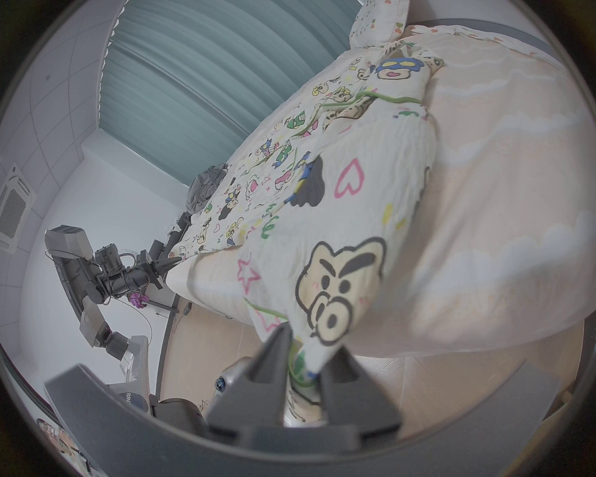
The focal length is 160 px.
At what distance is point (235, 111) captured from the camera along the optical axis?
1358 mm

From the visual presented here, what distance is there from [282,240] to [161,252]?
2.90 metres

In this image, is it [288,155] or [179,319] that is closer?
[288,155]

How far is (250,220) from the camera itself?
213mm

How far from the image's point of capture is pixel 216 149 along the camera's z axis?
5.784 feet

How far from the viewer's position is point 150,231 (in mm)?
2026

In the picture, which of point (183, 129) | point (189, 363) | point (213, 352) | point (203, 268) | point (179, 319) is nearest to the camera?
point (203, 268)

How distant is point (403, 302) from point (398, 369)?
1.486ft

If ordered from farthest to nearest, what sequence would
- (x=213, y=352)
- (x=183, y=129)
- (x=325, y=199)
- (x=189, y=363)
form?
1. (x=183, y=129)
2. (x=189, y=363)
3. (x=213, y=352)
4. (x=325, y=199)

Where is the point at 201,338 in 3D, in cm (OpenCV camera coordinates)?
(-84.9, 87.2, 114.9)

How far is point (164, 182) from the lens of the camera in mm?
2111

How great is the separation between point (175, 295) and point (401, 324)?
10.216ft

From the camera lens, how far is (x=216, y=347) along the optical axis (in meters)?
0.93

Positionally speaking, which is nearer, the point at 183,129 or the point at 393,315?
the point at 393,315

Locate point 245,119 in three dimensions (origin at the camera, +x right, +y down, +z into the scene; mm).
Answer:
(-563, -1285, 1432)

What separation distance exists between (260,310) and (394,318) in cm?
7.6

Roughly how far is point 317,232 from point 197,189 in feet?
3.48

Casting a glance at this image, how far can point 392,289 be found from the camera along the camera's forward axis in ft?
0.23

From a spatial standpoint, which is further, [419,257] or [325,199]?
[325,199]

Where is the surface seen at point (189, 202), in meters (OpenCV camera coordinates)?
(-0.653, -0.218, 0.850)

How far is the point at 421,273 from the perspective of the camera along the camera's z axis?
6.2cm

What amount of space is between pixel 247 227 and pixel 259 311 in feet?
0.45

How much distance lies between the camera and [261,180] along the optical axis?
261mm
